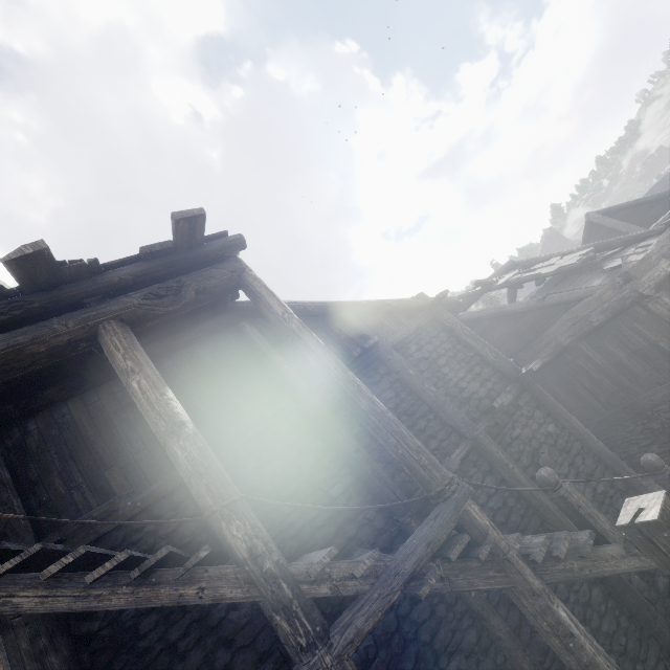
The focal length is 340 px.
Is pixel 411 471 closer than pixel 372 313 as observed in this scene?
Yes

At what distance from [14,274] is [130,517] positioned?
12.8 ft

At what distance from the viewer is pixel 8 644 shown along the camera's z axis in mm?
3254

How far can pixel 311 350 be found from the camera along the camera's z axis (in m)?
5.26

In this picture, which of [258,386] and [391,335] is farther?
[391,335]

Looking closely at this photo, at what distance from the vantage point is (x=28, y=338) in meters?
4.29

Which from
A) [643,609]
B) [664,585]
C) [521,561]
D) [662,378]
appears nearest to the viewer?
[521,561]

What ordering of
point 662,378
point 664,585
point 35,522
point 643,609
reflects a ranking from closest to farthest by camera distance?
point 35,522 → point 643,609 → point 664,585 → point 662,378

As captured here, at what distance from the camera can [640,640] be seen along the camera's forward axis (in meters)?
5.88

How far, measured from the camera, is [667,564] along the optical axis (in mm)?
2209

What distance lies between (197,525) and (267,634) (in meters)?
1.88

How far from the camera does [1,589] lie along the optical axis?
3057mm

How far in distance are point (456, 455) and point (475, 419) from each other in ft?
3.79

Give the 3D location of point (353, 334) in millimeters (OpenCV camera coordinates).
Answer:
(464, -13, 8492)

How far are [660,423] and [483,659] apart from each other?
8.18 m

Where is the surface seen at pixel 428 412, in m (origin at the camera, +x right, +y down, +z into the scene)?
(2.13, 1.77, 7.62)

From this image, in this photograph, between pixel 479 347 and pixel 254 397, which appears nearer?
pixel 254 397

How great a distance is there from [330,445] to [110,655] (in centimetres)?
420

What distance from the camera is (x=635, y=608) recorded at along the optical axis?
607cm

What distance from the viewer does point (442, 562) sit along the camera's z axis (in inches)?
154

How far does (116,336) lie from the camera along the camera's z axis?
4.63 m

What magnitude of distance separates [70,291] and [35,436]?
9.33 ft

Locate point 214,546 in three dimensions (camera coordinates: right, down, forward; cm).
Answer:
(-193, 338, 534)
